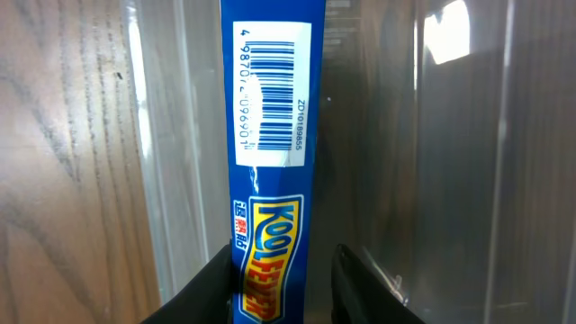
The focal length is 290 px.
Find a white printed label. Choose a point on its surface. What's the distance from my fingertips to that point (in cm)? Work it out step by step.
Where the fingertips would meet: at (284, 268), depth ≈ 9.5 cm
White printed label: at (271, 41), depth ≈ 6.8 cm
Forward = object depth - fingertip depth = 6.8 - 9.5 = -2.7 cm
Right of the fingertips ≈ -0.3 cm
Down from the fingertips ≈ -6.3 cm
Straight-line distance = √(forward² + right² + down²) = √((-2.7)² + (-0.3)² + (-6.3)²) = 6.9 cm
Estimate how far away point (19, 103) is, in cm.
17.0
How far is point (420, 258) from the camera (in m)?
0.199
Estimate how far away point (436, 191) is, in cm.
19.1
